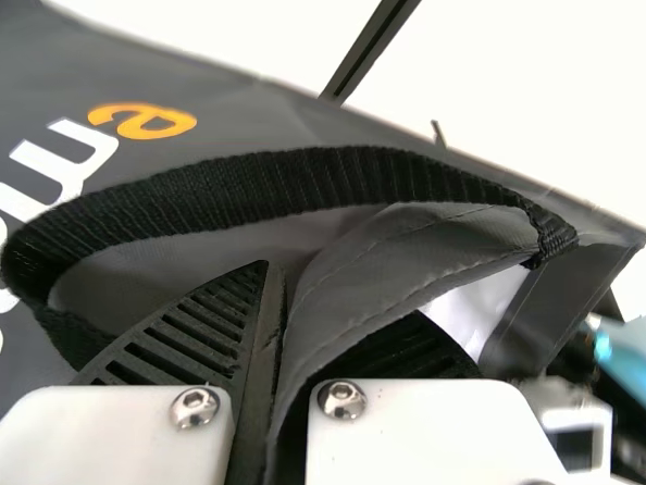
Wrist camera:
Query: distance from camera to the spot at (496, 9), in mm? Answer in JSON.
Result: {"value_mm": 439}
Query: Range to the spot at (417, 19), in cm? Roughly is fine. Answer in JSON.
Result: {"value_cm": 42}
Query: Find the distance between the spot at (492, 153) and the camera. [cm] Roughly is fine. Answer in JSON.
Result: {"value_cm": 65}
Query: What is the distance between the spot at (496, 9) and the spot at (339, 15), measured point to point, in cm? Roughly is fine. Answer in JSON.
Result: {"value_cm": 18}
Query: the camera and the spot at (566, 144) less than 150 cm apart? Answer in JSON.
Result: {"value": true}
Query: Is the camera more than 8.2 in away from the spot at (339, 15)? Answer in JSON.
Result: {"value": true}
